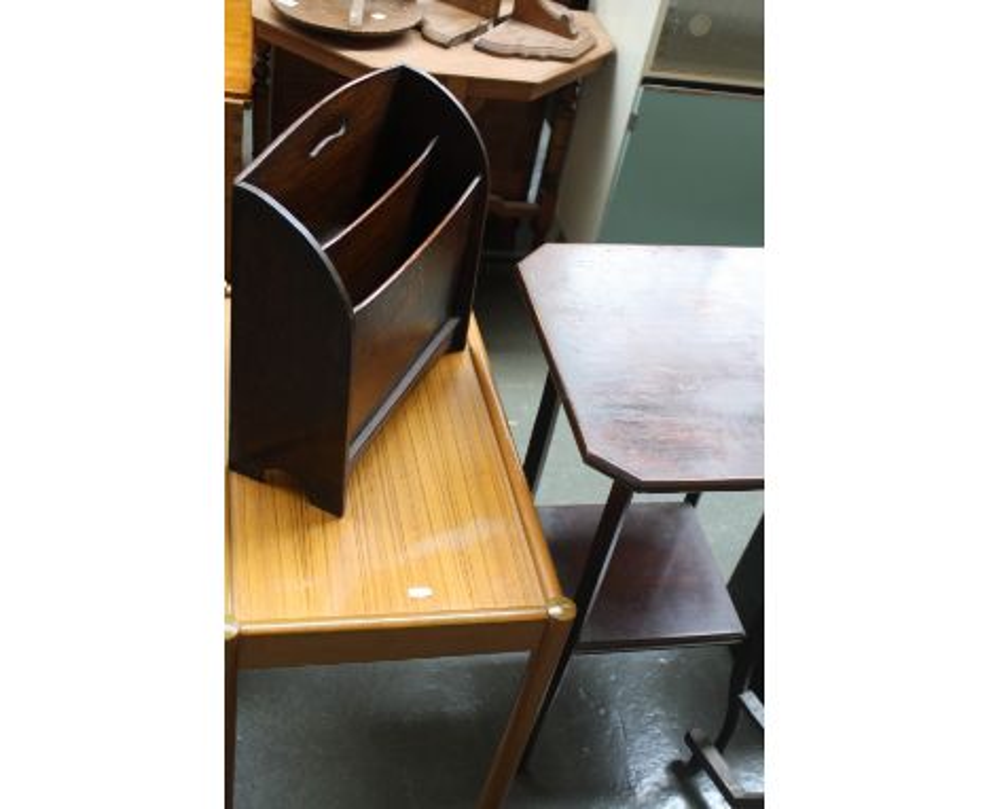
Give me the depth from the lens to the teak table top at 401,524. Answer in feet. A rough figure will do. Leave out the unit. 6
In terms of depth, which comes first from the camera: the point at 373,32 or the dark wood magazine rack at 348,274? dark wood magazine rack at 348,274
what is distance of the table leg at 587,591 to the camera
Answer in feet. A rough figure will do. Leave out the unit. 6
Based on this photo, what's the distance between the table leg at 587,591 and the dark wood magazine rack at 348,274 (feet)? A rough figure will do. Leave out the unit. 2
